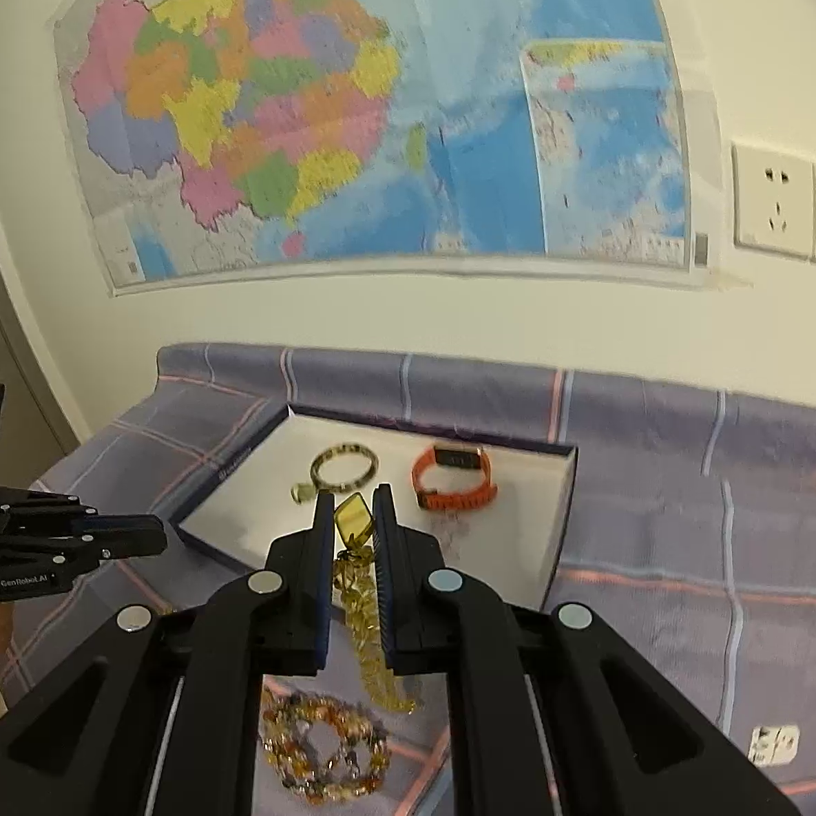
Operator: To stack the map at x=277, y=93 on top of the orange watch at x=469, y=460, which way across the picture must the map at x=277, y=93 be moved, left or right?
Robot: right
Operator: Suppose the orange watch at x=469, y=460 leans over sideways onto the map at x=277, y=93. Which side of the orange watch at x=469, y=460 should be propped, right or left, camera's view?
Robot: left
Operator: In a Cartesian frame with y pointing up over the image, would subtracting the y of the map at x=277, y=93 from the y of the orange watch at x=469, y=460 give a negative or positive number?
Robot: negative
